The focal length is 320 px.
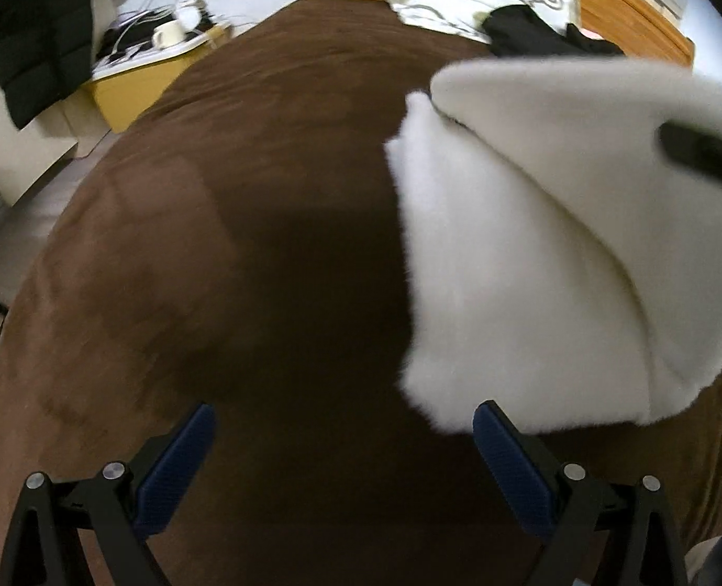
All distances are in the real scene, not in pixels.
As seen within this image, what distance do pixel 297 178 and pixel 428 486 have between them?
0.212 m

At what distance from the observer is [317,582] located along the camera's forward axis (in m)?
0.102

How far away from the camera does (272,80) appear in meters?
0.307

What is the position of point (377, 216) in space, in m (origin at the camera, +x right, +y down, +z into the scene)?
(0.011, -0.051, 0.209)

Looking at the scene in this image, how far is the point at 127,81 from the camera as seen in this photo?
0.713 m

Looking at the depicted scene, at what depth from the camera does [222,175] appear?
0.216m

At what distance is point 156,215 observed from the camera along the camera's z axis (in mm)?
191

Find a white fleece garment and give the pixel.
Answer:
(537, 250)

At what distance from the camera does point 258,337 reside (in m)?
0.159

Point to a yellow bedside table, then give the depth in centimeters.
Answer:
(128, 89), 74.4 centimeters

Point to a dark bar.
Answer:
(705, 151)

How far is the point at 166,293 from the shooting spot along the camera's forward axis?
16.3 cm

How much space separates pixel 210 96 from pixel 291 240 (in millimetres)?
243

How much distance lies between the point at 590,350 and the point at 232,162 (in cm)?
29.0

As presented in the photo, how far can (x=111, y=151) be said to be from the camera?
0.227 m

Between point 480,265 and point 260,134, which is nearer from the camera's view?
point 480,265

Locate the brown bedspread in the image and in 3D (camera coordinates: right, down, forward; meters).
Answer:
(233,229), at (-0.081, -0.042, 0.191)

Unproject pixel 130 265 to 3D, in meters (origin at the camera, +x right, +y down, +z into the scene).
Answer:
(-0.149, -0.021, 0.169)

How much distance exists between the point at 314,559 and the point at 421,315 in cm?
13.8

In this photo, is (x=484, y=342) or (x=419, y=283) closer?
(x=484, y=342)

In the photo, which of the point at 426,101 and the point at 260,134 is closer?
the point at 260,134
